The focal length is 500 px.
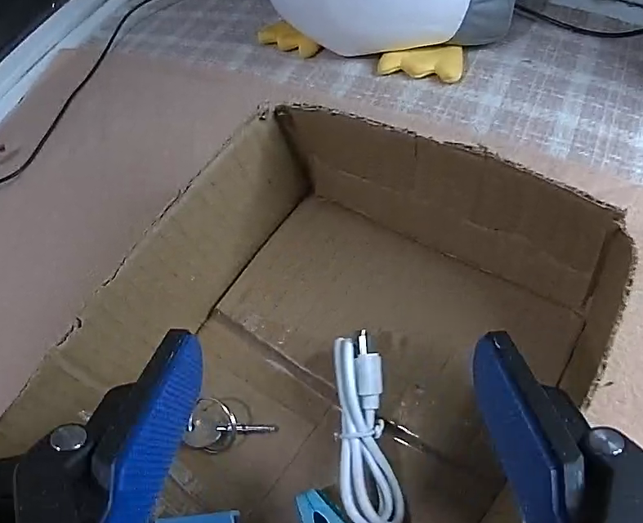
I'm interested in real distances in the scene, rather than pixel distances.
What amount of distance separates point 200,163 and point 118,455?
0.832 feet

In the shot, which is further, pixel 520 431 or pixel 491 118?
pixel 491 118

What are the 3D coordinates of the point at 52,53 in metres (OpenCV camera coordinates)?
(-0.295, -0.217, 0.458)

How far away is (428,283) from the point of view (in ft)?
0.721

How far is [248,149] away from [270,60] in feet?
0.524

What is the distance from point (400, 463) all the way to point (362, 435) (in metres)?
0.023

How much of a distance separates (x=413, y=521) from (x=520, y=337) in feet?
0.280

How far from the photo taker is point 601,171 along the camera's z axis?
0.232 meters

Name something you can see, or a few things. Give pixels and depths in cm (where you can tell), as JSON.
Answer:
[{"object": "disc", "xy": [220, 427], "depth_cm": 21.0}, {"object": "open cardboard box", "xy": [604, 287]}, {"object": "white cable", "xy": [367, 426]}]

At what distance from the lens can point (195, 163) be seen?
30.9cm

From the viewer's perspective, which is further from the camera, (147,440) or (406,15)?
(406,15)

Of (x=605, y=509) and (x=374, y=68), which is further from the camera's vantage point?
(x=374, y=68)

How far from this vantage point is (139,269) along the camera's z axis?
201 mm

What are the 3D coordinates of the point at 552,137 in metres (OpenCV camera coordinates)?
(0.128, -0.066, 0.251)

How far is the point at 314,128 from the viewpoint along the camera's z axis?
224mm

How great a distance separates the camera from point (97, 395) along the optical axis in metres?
0.206

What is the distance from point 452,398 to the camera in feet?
0.625

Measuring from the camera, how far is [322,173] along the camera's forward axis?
0.248 metres
